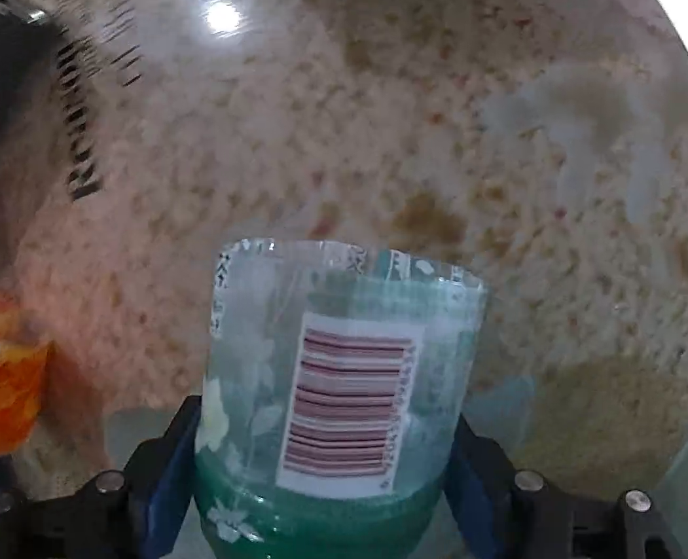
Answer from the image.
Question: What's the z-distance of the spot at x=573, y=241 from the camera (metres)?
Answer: 0.118

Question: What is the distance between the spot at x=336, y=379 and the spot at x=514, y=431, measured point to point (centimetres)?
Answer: 9.3

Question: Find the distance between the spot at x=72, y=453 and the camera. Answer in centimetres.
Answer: 16.2

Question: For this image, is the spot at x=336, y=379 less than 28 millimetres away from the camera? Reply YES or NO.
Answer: NO

